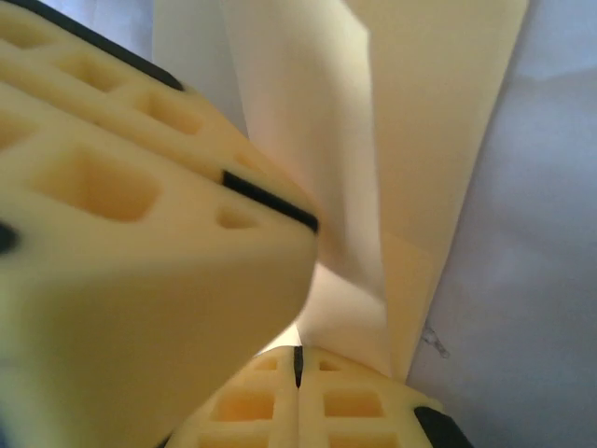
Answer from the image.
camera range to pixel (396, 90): 6 cm
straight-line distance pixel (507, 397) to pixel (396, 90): 6 cm
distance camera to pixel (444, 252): 6 cm
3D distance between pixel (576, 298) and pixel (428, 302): 2 cm
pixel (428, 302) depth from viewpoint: 7 cm
